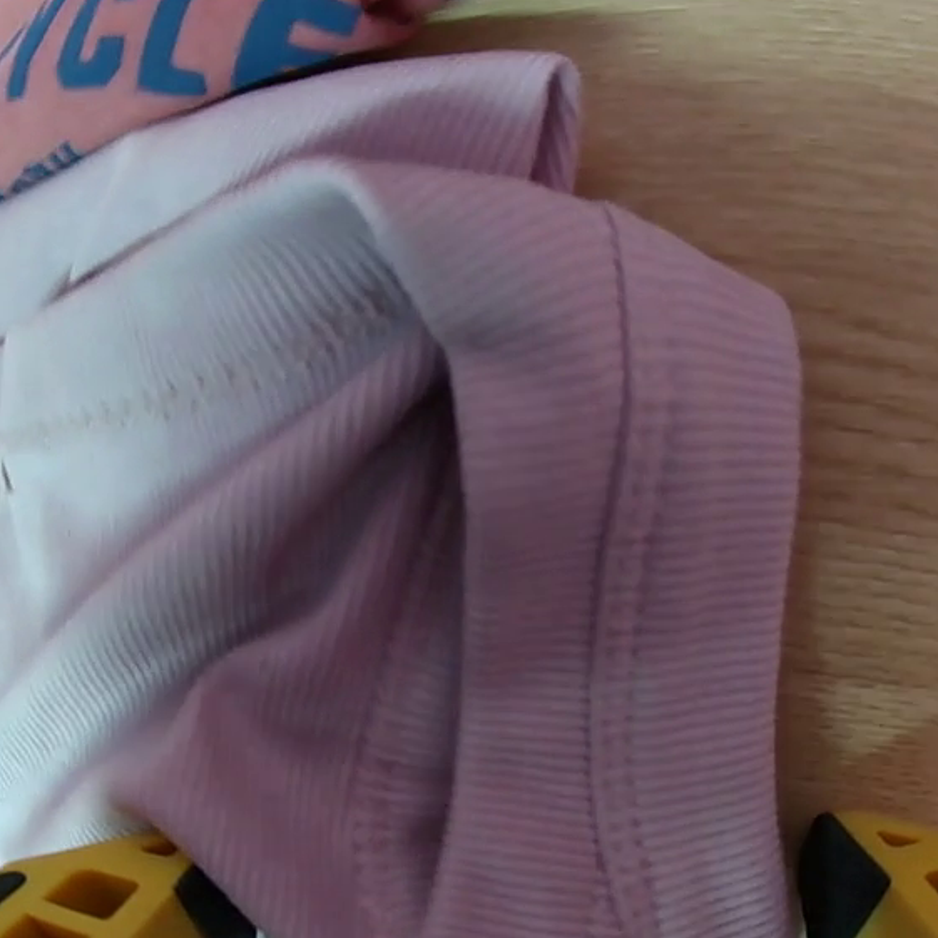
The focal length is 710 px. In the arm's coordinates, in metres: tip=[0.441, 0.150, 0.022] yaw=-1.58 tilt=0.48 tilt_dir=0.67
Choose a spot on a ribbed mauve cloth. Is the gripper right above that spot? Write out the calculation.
Ribbed mauve cloth: at (320, 505)
Spot straight below the gripper: (538, 864)
Offset right in the image ~ -0.024 m
Offset up in the image ~ 0.051 m
Image right, in the arm's axes = (cos(yaw), sin(yaw)) = (cos(-1.58), sin(-1.58)) = (-0.009, -1.000)
Image up, in the arm's axes = (-sin(yaw), cos(yaw)) = (1.000, -0.009)
Move = offset right * image right + offset up * image up = -0.024 * (-0.009, -1.000) + 0.051 * (1.000, -0.009) = (0.051, 0.024) m
Target = tip + move = (0.441, 0.150) + (0.051, 0.024) = (0.492, 0.174) m
Length of the move = sqrt(0.051**2 + 0.024**2) = 0.056 m
Lined up (within 0.02 m)? 0.056 >= 0.02, so no
